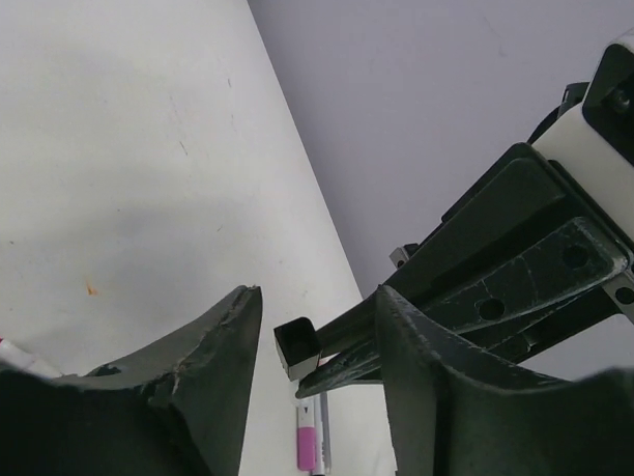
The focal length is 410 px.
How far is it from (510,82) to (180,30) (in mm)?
413

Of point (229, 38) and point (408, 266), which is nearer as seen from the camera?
point (408, 266)

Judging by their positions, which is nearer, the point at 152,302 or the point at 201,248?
the point at 152,302

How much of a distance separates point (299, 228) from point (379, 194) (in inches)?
7.21

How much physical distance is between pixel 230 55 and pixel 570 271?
1.419 ft

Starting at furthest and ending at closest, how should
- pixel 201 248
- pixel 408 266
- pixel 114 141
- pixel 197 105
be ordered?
pixel 197 105 → pixel 201 248 → pixel 114 141 → pixel 408 266

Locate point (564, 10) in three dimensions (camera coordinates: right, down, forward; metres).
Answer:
(0.308, -0.283, 0.506)

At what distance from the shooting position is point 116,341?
0.202m

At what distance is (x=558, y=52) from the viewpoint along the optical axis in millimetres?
514

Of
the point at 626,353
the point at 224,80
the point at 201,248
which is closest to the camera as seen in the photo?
the point at 201,248

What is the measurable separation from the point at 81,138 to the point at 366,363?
198 millimetres

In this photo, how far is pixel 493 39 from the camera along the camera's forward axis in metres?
0.535

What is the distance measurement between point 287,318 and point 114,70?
238mm

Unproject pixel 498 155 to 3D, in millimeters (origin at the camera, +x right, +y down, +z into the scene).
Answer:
(246, -112, 549)

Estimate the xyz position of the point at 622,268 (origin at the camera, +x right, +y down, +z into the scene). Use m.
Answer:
(0.100, 0.010, 0.131)

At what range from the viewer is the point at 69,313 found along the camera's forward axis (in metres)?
0.186

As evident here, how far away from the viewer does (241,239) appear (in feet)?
1.138

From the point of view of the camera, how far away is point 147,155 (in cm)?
27.5

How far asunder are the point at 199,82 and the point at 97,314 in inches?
9.94

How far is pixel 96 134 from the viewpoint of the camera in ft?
0.786

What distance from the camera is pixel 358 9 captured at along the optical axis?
0.582m

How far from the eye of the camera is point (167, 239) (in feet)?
0.864

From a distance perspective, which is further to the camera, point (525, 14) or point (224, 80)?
point (525, 14)
